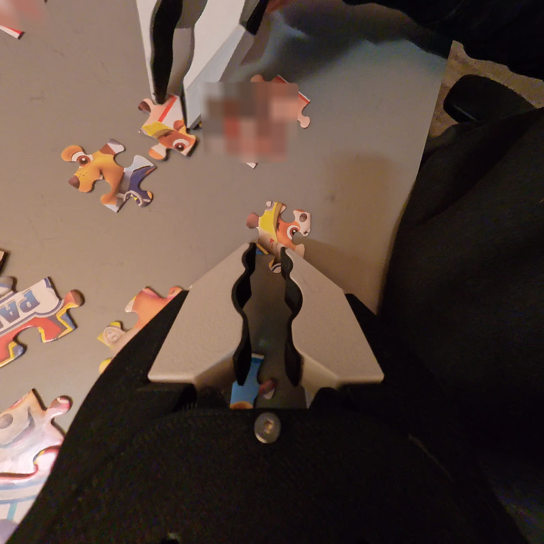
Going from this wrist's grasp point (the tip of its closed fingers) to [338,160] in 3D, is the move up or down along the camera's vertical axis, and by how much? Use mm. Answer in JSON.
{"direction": "up", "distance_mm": 73}

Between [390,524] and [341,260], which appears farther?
[341,260]

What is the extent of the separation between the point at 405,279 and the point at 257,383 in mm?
117

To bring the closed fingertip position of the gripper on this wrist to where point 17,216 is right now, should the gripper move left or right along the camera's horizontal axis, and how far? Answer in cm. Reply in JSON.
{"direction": "left", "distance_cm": 14.3}

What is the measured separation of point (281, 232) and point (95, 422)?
13.2 cm

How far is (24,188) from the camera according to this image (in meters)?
0.131

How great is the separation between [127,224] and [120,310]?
2.05 inches

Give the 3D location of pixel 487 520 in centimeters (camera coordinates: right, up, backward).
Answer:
(3.9, -4.4, -4.1)

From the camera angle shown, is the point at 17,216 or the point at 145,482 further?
the point at 17,216

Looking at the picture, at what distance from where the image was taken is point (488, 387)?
10.2 cm

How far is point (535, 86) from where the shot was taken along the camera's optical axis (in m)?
1.194

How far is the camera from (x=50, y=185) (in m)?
0.134

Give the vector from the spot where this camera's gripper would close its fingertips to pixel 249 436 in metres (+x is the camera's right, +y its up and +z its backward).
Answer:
(-0.005, -0.050, 0.104)

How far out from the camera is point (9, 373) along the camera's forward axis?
0.117 meters

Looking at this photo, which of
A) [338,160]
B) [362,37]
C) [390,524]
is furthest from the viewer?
[362,37]

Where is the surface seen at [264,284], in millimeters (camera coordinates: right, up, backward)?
(-5, -8, -151)

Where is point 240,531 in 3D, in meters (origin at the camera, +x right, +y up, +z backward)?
(-0.005, -0.043, -0.037)

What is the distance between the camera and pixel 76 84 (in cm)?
14.7

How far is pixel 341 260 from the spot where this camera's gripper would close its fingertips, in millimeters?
52

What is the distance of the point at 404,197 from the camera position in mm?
186

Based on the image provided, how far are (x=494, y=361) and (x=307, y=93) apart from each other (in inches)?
8.33

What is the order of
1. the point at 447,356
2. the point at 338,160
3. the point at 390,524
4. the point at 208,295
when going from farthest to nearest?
the point at 338,160 → the point at 447,356 → the point at 208,295 → the point at 390,524

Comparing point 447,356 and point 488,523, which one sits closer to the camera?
point 488,523

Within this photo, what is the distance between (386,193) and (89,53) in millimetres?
230

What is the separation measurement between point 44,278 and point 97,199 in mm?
53

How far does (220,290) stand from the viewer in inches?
3.75

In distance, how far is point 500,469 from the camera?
0.307 feet
